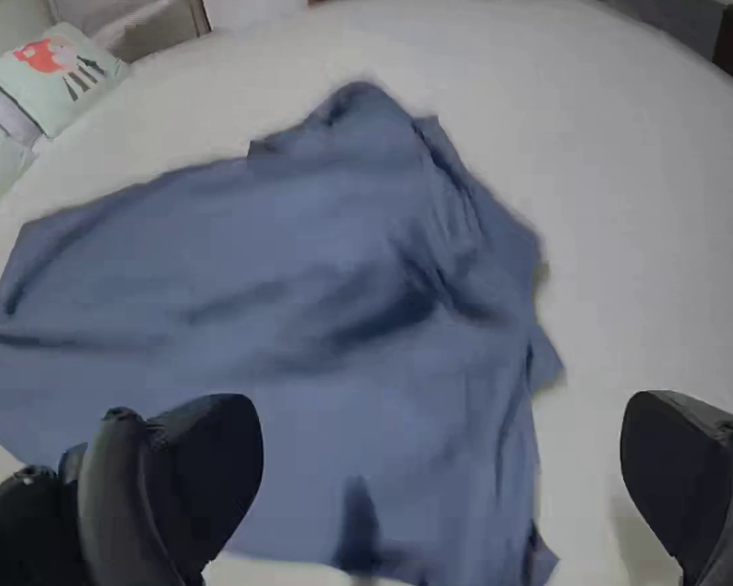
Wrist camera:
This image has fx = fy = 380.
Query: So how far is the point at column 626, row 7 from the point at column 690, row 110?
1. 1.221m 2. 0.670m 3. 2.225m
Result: 3.
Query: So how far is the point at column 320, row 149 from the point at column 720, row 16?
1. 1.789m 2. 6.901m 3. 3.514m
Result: 1.
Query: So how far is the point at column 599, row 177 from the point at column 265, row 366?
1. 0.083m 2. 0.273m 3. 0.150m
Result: 2.
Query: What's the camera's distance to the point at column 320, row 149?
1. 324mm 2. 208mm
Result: 1.
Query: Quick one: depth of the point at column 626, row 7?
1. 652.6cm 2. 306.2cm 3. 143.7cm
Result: 3.
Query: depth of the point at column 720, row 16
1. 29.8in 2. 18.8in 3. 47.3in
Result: 1.
